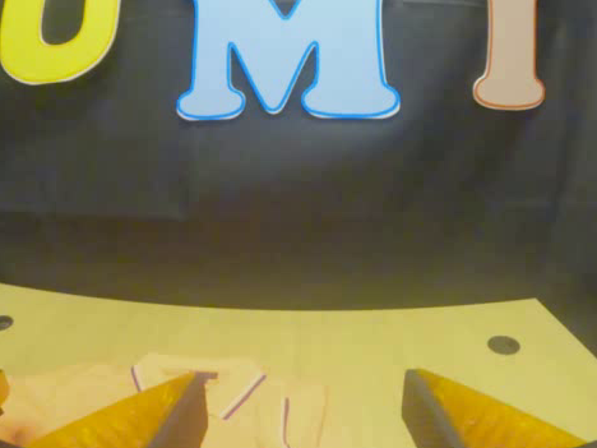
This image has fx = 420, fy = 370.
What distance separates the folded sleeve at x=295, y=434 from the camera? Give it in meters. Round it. Around 0.40 meters.
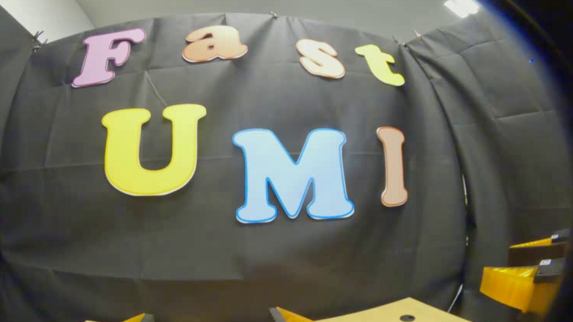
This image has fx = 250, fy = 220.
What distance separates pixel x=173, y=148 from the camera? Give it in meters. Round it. Around 0.70 meters.
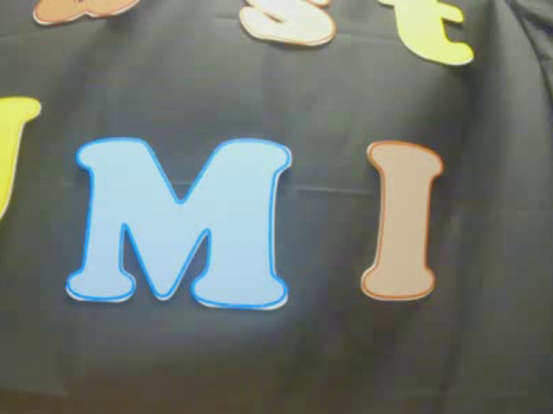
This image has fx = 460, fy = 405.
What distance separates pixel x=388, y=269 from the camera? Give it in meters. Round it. Around 0.77 meters.
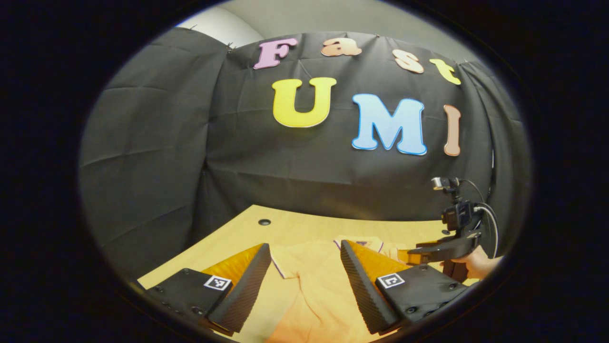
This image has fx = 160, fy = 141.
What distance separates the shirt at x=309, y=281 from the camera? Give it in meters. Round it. Around 0.32 meters.
